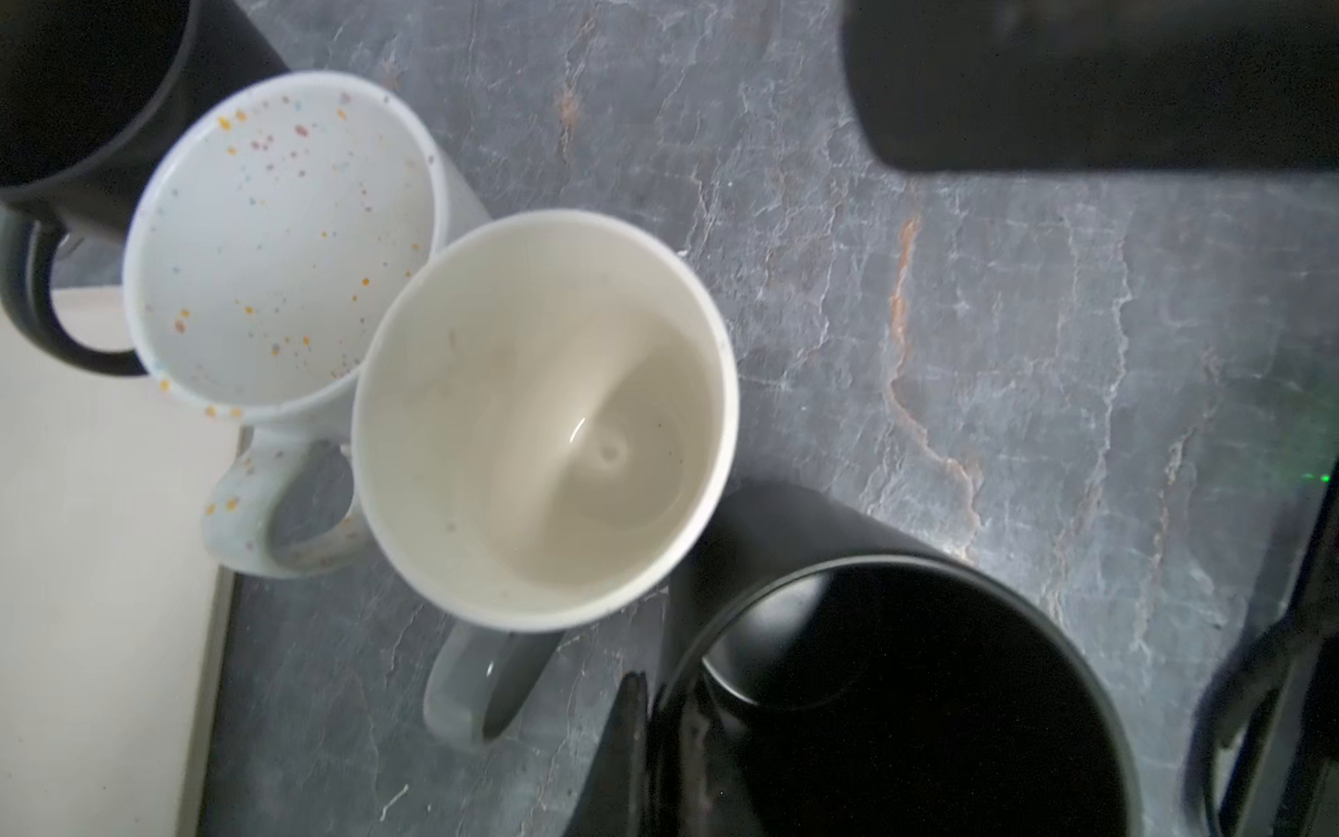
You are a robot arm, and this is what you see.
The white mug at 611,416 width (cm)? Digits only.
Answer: 8.1
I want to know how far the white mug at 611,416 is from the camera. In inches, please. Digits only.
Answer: 7.4
